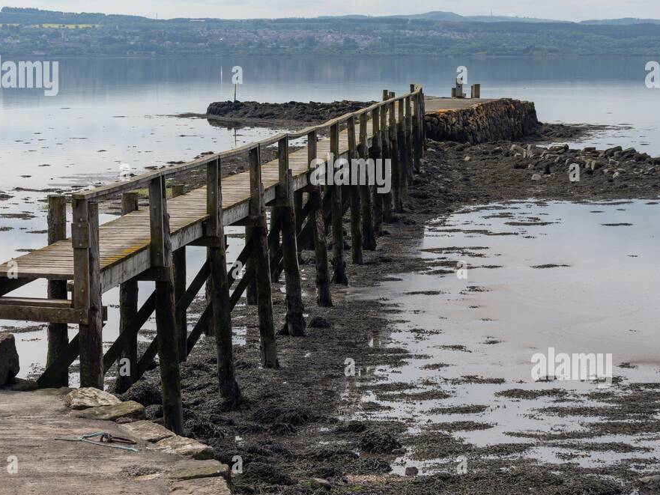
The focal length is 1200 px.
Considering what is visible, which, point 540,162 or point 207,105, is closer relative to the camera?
point 540,162

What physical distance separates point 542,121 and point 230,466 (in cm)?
4998

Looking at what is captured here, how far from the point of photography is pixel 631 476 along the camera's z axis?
10120 millimetres

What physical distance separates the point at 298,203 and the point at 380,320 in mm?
4239

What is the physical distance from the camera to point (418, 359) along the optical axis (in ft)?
47.4

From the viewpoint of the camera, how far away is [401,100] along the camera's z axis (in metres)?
29.4

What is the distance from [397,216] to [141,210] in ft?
42.7

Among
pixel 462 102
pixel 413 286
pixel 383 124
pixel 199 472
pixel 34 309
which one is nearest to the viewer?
pixel 199 472

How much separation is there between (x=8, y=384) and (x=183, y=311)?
3724 mm

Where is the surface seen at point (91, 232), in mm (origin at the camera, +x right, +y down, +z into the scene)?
(-1896, -120, 9535)

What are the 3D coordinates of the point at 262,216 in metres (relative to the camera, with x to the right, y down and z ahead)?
(-0.82, -0.39, 14.65)

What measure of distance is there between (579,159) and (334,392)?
2259 centimetres

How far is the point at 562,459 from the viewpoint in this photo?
10.6 meters

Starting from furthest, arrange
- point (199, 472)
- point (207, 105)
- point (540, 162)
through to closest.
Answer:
1. point (207, 105)
2. point (540, 162)
3. point (199, 472)

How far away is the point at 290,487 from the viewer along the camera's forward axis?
368 inches

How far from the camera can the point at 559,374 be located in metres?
13.9

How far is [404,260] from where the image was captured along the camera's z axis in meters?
21.5

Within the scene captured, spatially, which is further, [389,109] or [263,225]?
[389,109]

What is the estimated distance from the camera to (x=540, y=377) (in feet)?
44.9

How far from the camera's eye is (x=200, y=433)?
36.9 ft

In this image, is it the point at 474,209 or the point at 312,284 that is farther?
the point at 474,209

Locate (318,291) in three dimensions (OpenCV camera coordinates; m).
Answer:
(-0.18, 0.65, 17.65)

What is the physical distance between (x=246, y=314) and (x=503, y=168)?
18.2 metres
